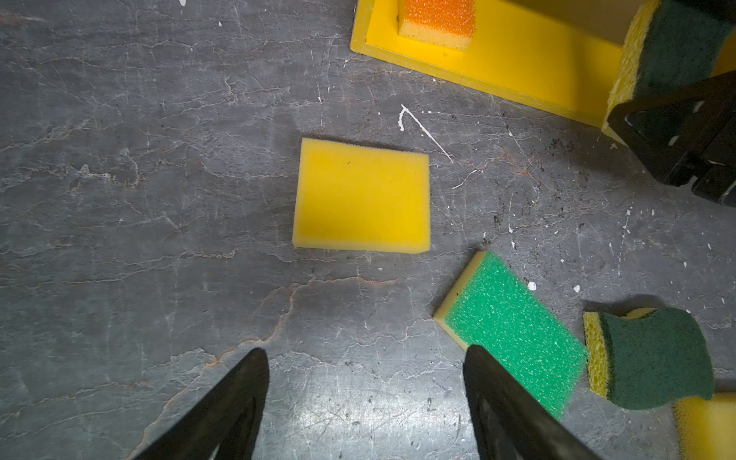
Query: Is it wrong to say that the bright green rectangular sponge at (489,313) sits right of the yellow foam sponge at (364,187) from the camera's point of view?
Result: no
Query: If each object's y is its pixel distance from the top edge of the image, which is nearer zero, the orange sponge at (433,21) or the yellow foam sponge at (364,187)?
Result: the orange sponge
